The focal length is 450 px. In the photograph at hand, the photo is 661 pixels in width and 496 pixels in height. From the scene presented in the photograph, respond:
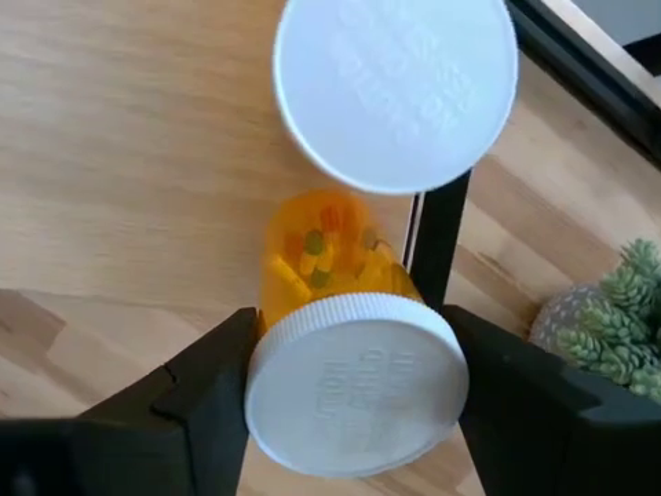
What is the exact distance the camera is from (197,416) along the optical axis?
0.200 ft

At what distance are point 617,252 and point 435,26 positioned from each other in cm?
31.3

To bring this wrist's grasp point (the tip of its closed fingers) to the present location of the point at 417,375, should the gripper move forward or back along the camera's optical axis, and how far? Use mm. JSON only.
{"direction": "back", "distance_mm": 25}

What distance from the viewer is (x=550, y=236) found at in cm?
32.0

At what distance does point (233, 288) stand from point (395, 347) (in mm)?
81

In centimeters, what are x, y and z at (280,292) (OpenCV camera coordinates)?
(-1.1, 1.0, 9.9)

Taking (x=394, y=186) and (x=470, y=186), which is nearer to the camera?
(x=394, y=186)

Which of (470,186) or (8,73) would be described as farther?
(470,186)

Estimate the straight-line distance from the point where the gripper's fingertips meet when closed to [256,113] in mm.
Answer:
74

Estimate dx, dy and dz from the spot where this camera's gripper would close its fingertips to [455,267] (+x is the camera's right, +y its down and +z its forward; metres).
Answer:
(0.081, -0.005, 0.205)

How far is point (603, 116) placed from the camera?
304 millimetres

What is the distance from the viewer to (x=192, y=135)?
5.44 inches

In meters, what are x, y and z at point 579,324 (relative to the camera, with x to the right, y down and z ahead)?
(0.138, 0.043, 0.253)

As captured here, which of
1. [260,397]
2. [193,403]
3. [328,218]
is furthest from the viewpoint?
[328,218]

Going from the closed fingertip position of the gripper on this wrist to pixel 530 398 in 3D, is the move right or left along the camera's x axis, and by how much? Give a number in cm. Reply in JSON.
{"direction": "right", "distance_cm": 2.5}

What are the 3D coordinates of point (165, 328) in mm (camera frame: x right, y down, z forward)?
(-111, 54, 295)

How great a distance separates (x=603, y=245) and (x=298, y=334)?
0.320m

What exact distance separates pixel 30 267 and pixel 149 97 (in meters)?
0.067

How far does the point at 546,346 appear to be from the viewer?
304 mm

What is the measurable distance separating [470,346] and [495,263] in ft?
0.815

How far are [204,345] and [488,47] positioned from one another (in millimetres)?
77

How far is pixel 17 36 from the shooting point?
0.126 metres

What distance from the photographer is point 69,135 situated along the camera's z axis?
133 mm

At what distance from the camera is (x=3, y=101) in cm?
12.9

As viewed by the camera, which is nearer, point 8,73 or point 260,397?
point 260,397

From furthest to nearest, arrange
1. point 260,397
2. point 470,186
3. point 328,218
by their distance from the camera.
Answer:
point 470,186 > point 328,218 > point 260,397

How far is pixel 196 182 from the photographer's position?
141 mm
